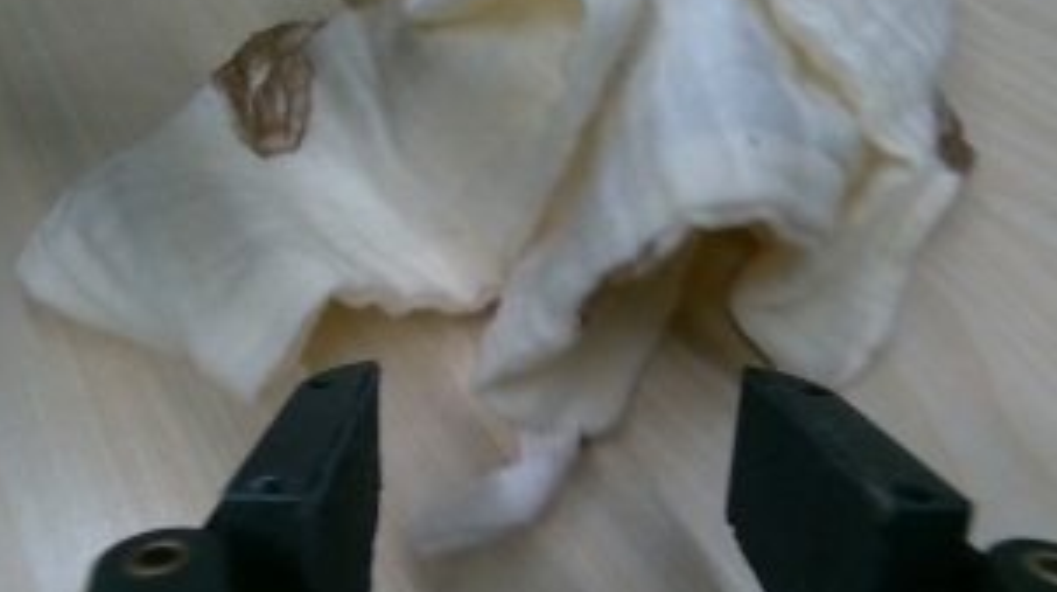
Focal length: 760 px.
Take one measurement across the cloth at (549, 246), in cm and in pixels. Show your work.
Actual size: about 15.6 cm
Edge pixels: (29, 246), (918, 246)
Size in the image = 918 - 29 = 889 px
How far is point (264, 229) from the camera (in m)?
0.113
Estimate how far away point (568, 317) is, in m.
0.096
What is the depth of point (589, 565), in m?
0.120
